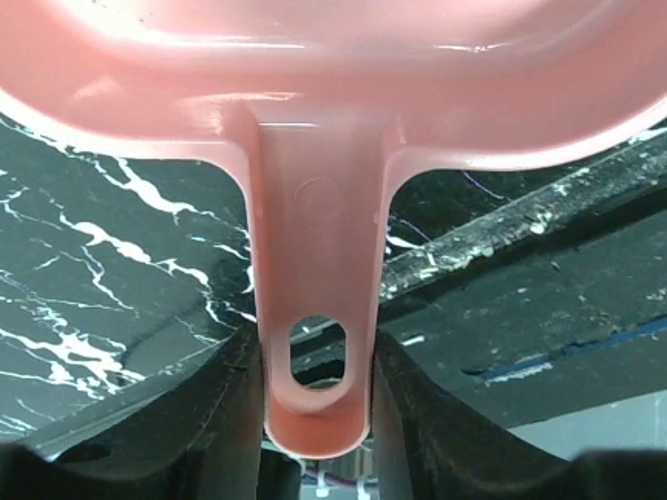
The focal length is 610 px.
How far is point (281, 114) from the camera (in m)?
0.11
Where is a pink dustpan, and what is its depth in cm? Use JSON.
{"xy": [328, 48], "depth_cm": 11.6}
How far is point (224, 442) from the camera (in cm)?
8.2
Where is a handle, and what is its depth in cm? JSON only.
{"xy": [317, 196], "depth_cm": 11.3}
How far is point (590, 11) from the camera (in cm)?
10.7
